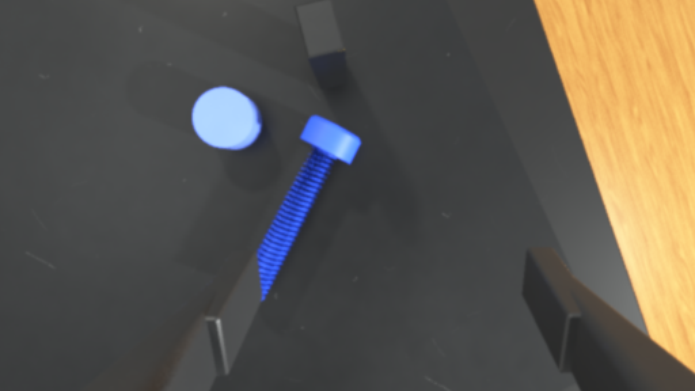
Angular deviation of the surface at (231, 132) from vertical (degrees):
90
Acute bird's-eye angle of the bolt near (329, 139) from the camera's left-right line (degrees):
63
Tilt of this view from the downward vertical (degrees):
3
